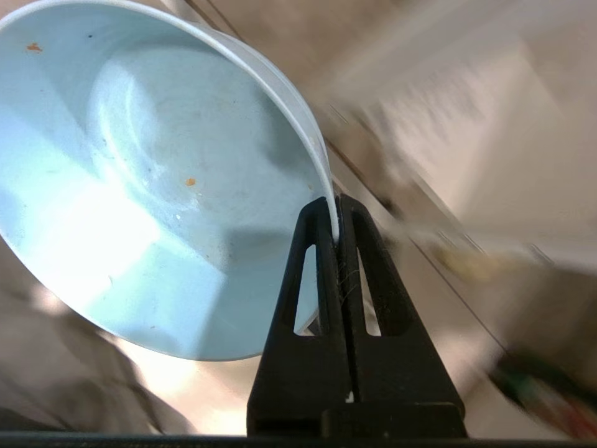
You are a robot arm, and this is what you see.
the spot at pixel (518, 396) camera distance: 81.0 cm
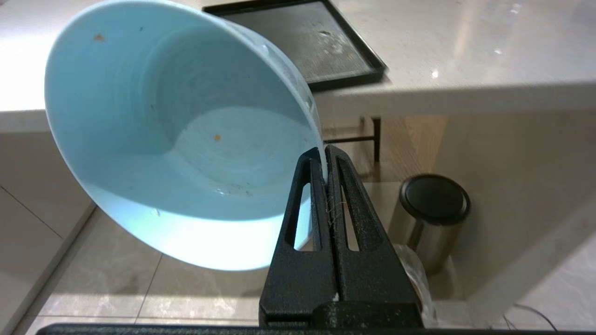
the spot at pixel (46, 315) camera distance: 105.6 cm
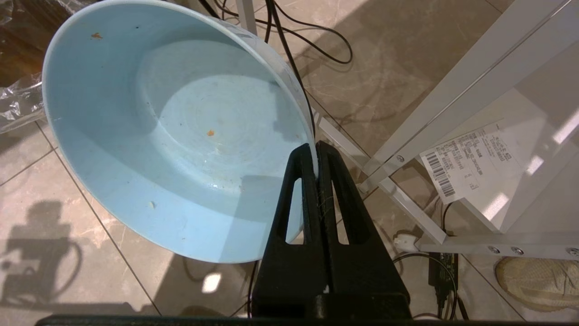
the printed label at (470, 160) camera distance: 42.1 cm
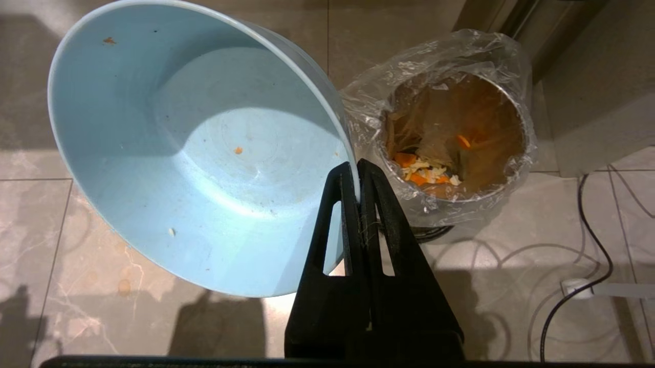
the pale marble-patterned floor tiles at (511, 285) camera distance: 65.0 cm
